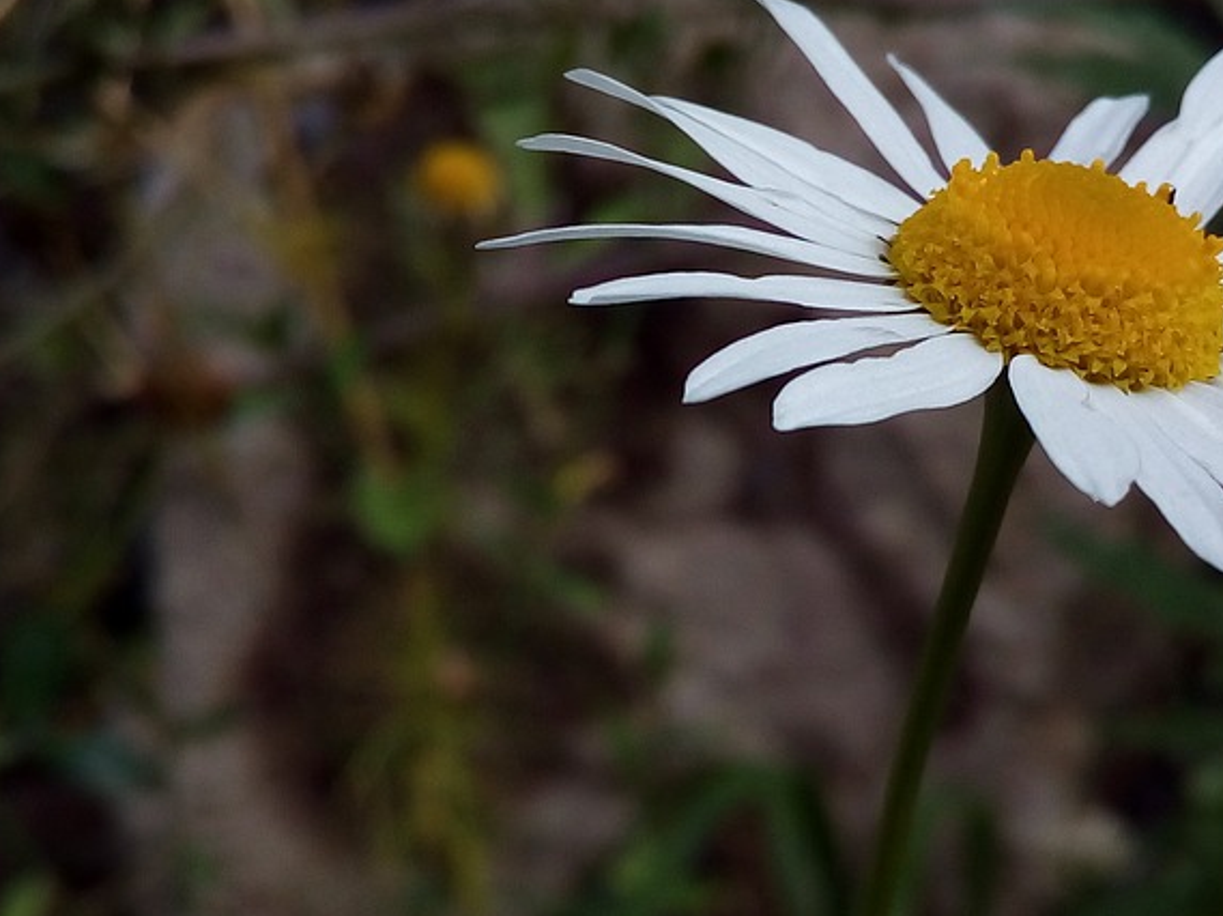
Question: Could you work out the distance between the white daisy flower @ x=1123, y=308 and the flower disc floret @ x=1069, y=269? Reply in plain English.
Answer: The real-world distance between the white daisy flower @ x=1123, y=308 and the flower disc floret @ x=1069, y=269 is approximately 0.3 centimetres.

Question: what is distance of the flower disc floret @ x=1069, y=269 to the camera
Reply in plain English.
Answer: The estimated depth of the flower disc floret @ x=1069, y=269 from the camera is 12.7 centimetres.

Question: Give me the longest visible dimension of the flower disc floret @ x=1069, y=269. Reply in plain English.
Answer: The longest visible dimension of the flower disc floret @ x=1069, y=269 is 1.5 centimetres.

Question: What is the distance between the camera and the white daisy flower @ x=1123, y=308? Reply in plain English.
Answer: The distance from the camera to the white daisy flower @ x=1123, y=308 is 12.8 centimetres.

